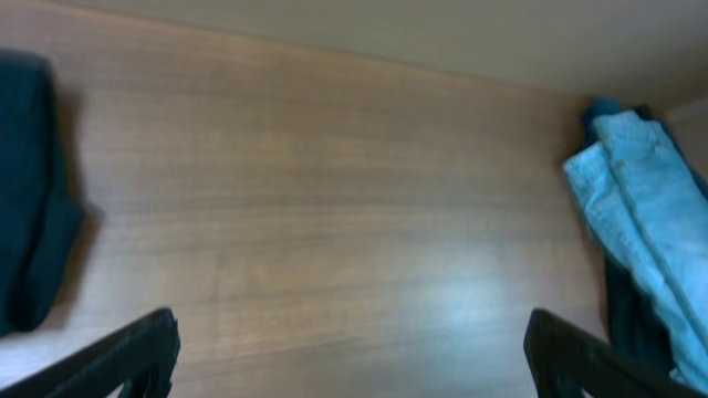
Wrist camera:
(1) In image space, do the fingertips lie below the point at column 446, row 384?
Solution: no
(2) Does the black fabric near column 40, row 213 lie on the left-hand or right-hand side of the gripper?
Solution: left
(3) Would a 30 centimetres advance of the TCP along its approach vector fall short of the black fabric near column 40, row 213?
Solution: no
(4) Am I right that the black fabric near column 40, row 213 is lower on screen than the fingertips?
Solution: no
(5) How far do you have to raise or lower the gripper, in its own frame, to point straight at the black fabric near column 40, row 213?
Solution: down by 6.8 centimetres
